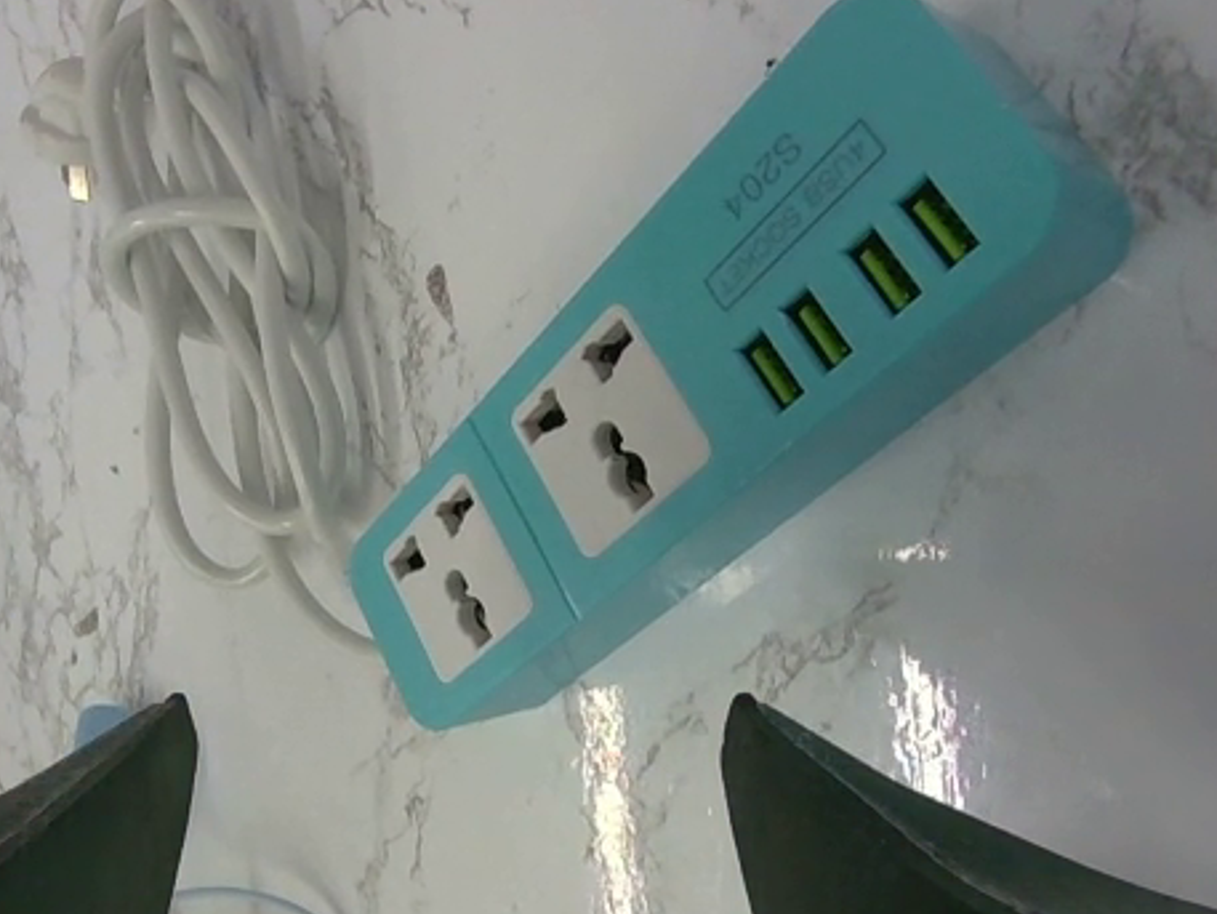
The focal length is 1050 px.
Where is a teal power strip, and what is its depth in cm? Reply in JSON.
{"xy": [896, 209], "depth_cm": 14.5}
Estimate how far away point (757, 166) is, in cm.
15.9
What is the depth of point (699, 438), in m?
0.172
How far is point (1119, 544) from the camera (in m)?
0.156
